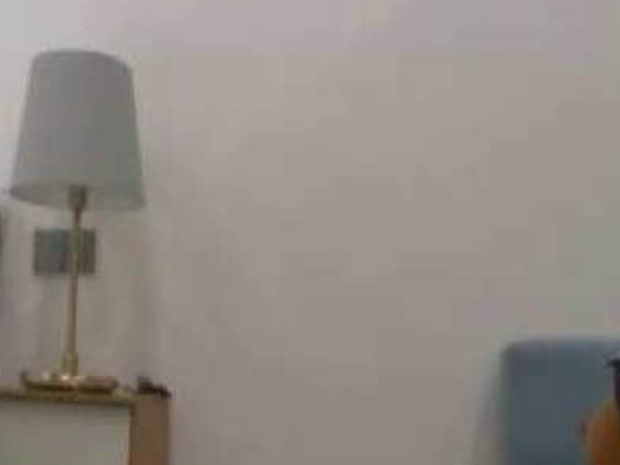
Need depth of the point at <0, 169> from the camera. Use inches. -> about 82.0 inches
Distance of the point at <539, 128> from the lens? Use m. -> about 1.998 metres
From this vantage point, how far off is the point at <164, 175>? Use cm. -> about 205.3 centimetres
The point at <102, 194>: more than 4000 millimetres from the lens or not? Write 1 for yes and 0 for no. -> 0
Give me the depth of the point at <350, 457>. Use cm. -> about 192.5 centimetres
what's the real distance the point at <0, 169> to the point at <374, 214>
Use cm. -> about 102.7 centimetres
